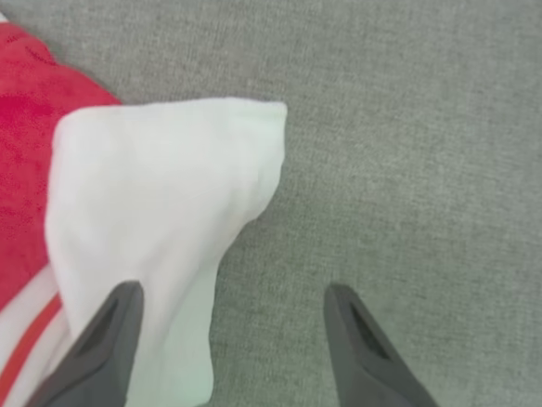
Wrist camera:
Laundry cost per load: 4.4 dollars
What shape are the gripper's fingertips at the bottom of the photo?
Tapered with rounded tips
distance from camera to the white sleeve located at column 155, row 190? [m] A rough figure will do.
Close to 0.12 m.
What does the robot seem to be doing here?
Handling or folding clothing
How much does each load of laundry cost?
Each load of laundry costs 4.4 dollars.
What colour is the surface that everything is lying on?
The surface is grey.
